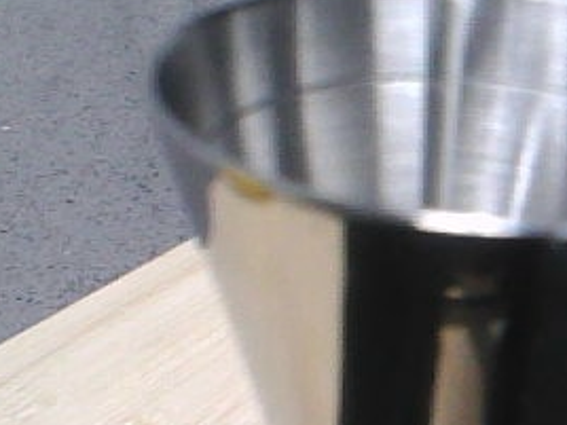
Input: By how much does the camera's distance to the point at column 424, row 195 exceed its distance to the steel jigger at pixel column 483, row 328? Use centimetres. A rough figure will do.
Output: 5 cm
Input: Please tell me the depth of the point at column 153, row 13 as seen from the camera. Use centimetres. A rough figure will do.
Output: 62 cm
Input: What depth does the camera see the point at column 161, row 32 at? Use centimetres. A rough figure will do.
Output: 60 cm
